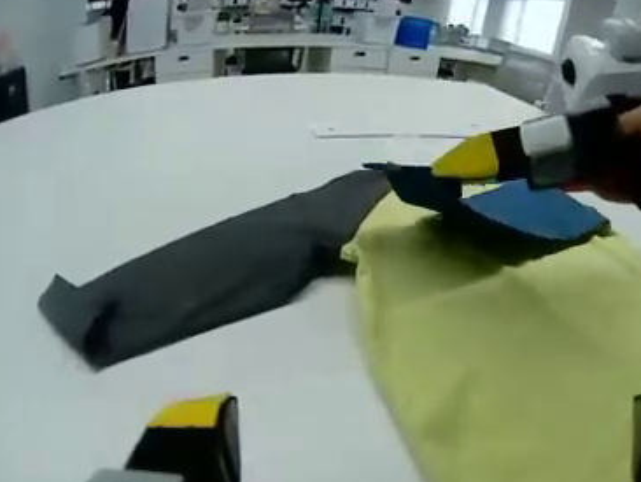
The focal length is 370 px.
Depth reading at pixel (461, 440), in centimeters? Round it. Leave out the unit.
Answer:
17
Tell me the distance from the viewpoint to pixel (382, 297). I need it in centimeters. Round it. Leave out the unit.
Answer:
27
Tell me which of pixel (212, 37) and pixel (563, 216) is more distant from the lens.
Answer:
pixel (212, 37)
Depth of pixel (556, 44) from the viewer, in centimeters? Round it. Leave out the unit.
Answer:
384
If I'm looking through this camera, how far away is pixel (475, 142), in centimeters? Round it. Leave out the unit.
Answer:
22
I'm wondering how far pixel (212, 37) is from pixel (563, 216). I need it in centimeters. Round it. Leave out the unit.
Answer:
239
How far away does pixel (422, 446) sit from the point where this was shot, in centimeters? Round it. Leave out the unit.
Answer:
17
